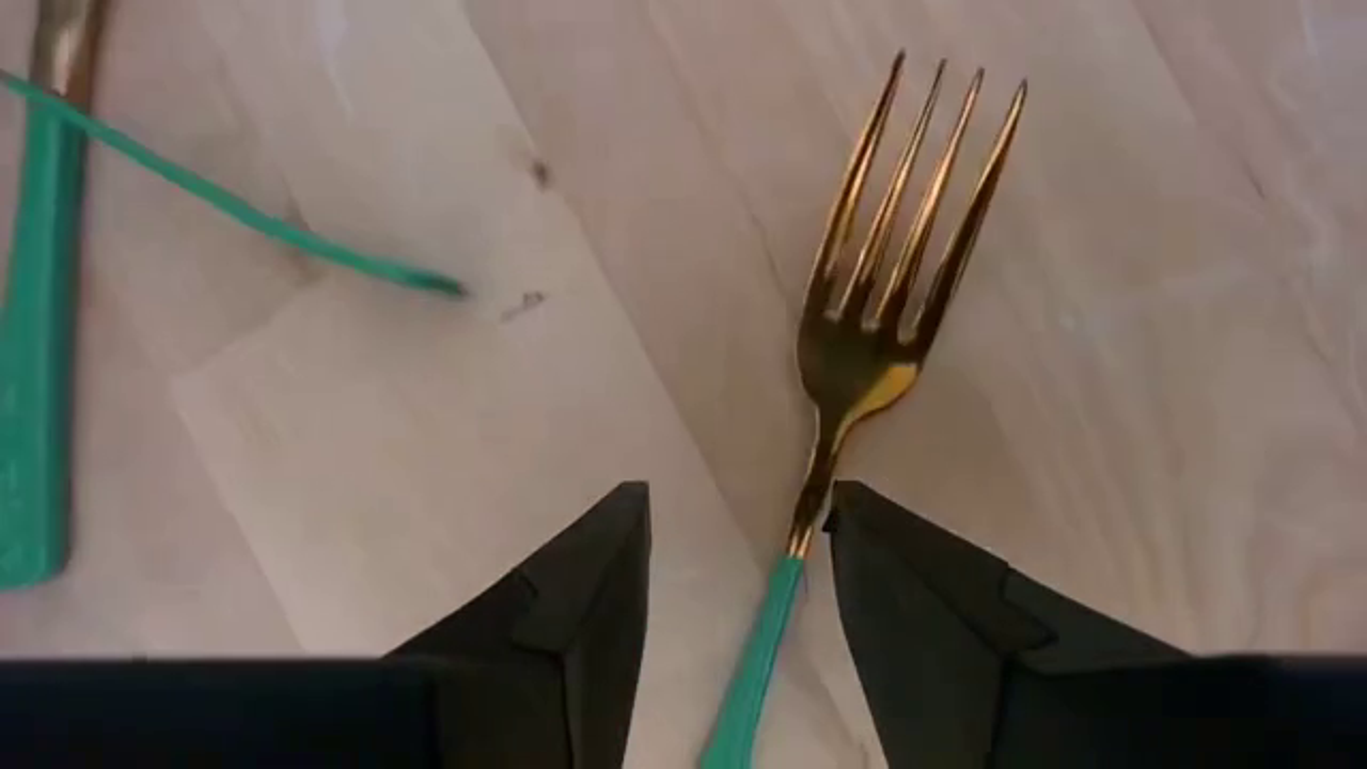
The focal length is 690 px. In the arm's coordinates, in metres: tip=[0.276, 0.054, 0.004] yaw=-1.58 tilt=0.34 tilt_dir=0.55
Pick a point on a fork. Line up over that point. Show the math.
Fork: at (861, 362)
Where the gripper would land: (755, 506)
Gap right in the picture ≈ 0.017 m
Gap up in the picture ≈ 0.024 m
Picture right, in the arm's axes = (cos(yaw), sin(yaw)) = (cos(-1.58), sin(-1.58)) = (-0.009, -1.000)
Picture up, in the arm's axes = (-sin(yaw), cos(yaw)) = (1.000, -0.009)
Move = gap right · picture right + gap up · picture up = 0.017 · (-0.009, -1.000) + 0.024 · (1.000, -0.009) = (0.024, -0.017) m
Target = tip + move = (0.276, 0.054) + (0.024, -0.017) = (0.300, 0.037) m
Length of the move = √(0.024² + (-0.017)²) = 0.029 m
Lined up to begin with (within 0.02 m)? 0.029 ≥ 0.02, so no
